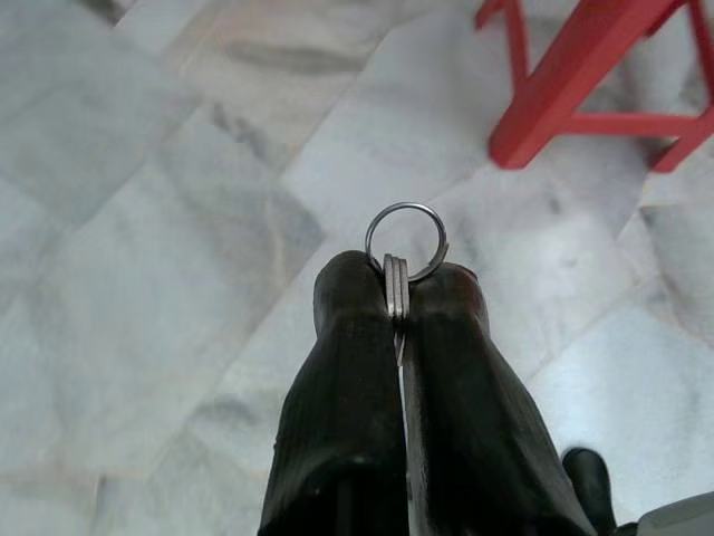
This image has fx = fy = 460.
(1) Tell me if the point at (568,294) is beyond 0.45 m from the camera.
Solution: yes
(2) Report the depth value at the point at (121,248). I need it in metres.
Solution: roughly 0.718 m
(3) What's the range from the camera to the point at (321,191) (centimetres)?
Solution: roughly 75.9 cm
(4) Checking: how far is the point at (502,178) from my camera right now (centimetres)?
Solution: roughly 78.3 cm
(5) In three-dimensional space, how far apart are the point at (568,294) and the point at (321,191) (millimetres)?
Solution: roughly 434 mm
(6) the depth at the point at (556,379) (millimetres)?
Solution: roughly 684 mm
